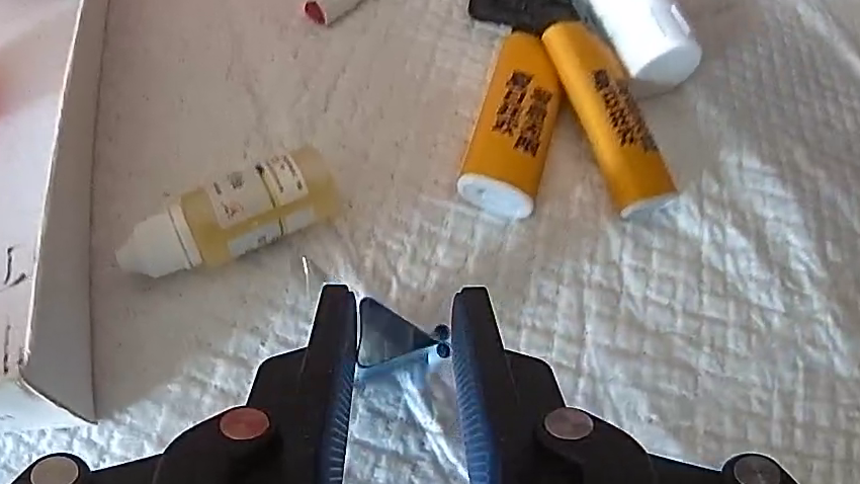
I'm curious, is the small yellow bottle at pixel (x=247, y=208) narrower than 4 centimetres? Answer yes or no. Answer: yes
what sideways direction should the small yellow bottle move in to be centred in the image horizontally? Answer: right
